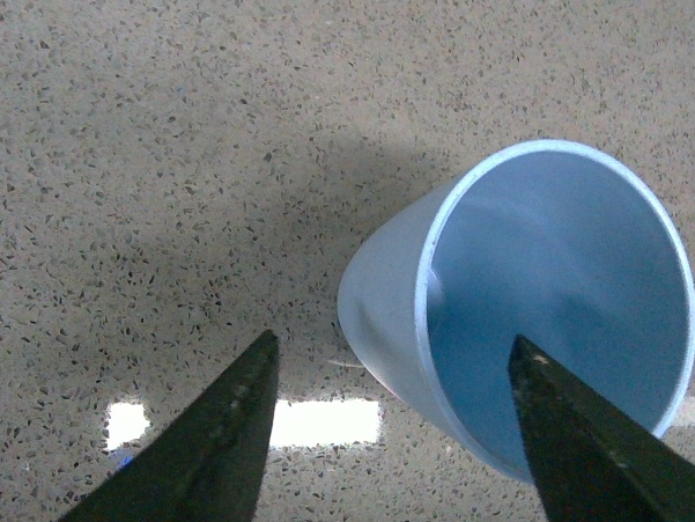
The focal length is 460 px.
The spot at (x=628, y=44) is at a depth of 10.4 inches.
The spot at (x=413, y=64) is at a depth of 8.6 inches.
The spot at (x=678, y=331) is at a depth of 4.4 inches.
